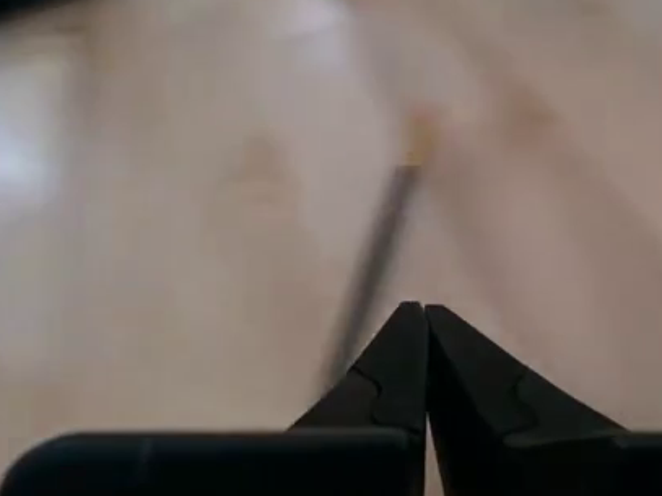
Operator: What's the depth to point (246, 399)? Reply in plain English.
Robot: It's roughly 14.5 centimetres from the lens.
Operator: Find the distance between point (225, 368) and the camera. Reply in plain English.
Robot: About 15.2 centimetres from the camera.
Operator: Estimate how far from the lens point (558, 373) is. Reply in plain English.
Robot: Its depth is about 12.4 centimetres.
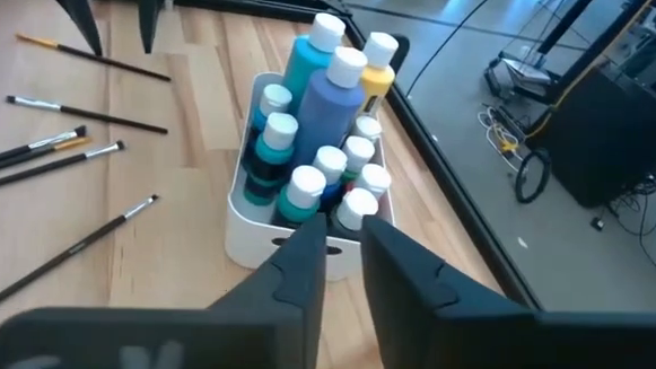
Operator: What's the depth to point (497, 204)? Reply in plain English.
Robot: It's roughly 190.9 centimetres from the lens.
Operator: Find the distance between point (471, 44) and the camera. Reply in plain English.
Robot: About 322.7 centimetres from the camera.
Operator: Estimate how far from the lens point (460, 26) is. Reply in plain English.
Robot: Its depth is about 343.8 centimetres.
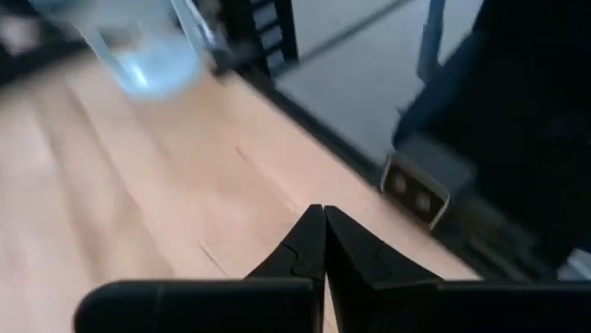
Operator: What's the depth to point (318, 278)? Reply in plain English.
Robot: It's roughly 6.1 centimetres from the lens.
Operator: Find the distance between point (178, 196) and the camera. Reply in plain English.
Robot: About 25.1 centimetres from the camera.
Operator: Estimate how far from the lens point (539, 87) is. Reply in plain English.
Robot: Its depth is about 53.7 centimetres.
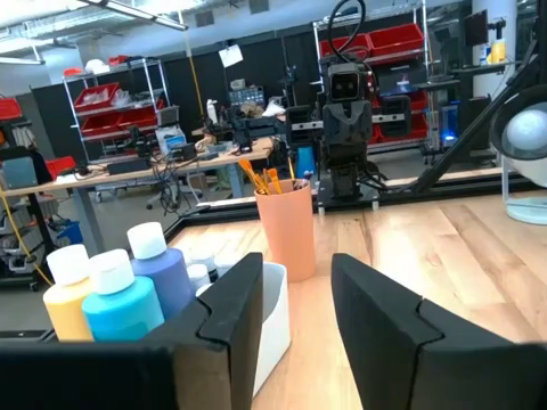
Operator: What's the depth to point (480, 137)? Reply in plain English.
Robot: It's roughly 68.9 centimetres from the lens.
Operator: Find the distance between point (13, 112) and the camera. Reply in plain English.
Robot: About 265.5 centimetres from the camera.
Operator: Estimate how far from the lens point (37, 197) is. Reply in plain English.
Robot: Its depth is about 278.3 centimetres.
